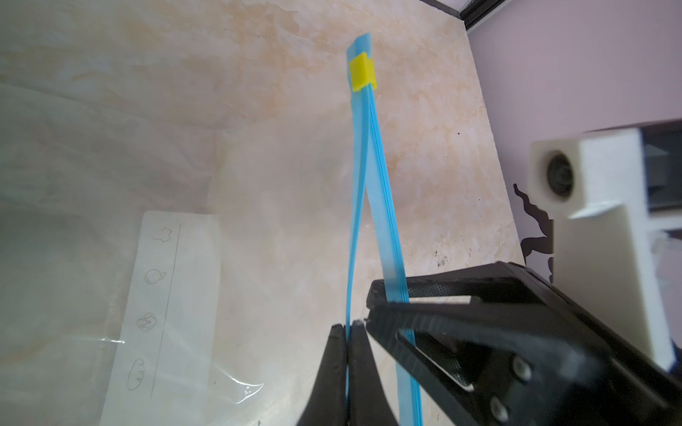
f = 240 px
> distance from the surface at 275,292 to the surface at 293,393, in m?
0.083m
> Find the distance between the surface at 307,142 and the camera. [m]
0.253m
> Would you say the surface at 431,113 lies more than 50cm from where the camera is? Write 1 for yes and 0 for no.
0
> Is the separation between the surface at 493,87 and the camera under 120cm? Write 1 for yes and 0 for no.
1
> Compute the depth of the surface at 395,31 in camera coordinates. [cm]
36.8cm
